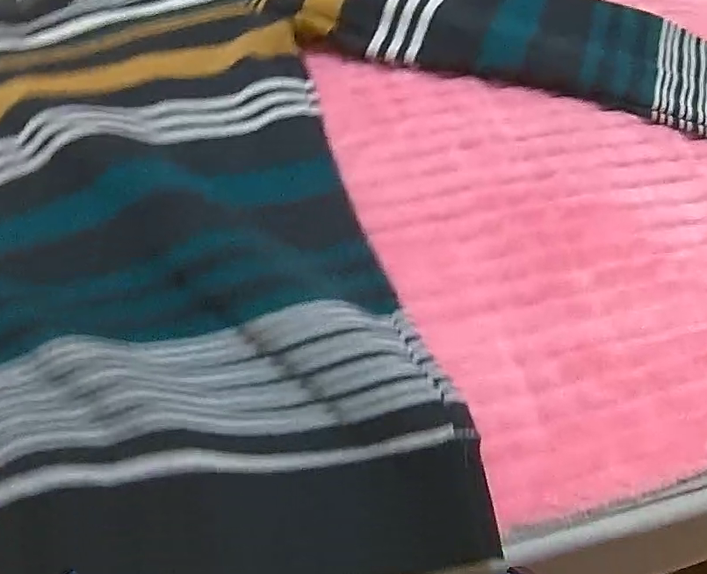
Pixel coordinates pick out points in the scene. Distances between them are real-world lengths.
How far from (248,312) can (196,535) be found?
0.12 m

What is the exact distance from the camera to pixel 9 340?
338 millimetres

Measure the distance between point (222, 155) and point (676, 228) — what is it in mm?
290

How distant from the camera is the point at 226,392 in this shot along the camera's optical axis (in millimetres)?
318

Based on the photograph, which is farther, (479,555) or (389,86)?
(389,86)

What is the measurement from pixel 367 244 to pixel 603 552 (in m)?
0.21

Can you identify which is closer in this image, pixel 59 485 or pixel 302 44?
pixel 59 485

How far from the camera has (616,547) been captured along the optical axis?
30.1 cm

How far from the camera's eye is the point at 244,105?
0.42 metres

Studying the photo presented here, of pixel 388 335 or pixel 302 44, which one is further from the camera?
pixel 302 44

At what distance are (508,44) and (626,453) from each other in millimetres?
294

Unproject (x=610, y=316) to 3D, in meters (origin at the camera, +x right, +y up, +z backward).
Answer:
(0.145, -0.011, -0.347)

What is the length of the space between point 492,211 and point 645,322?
11.0 centimetres

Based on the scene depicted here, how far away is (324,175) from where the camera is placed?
39.2cm

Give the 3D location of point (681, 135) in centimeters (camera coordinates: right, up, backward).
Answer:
(23.7, 11.8, -42.2)

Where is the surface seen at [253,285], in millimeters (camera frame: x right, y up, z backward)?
(-53, 1, -347)

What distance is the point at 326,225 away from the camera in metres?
0.37

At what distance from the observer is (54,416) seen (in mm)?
314

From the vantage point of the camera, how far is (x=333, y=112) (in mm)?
426

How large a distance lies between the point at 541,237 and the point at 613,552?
0.18 metres

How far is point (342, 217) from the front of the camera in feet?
1.23
